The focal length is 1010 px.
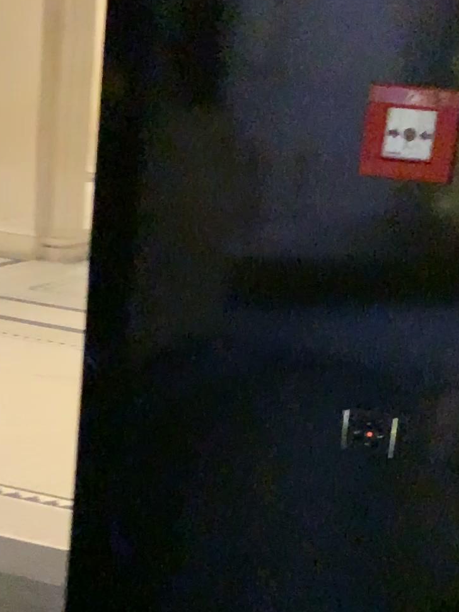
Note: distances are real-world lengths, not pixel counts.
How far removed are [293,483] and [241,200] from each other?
475 mm

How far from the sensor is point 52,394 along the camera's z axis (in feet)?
15.8

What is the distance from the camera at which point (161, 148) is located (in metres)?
1.64

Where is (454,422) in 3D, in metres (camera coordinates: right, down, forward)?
(0.35, 0.18, 1.57)

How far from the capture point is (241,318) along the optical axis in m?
1.65

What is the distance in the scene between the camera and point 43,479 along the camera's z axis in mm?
3818

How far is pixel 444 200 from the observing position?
1.53m

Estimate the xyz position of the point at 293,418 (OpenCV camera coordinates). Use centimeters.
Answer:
(11, 18, 165)

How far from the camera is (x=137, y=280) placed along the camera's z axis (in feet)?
5.55

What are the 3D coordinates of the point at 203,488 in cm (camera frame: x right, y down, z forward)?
(-4, 31, 171)

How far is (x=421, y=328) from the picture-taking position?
5.11 ft

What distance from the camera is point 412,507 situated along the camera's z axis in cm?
161

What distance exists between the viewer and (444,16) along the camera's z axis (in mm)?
1488
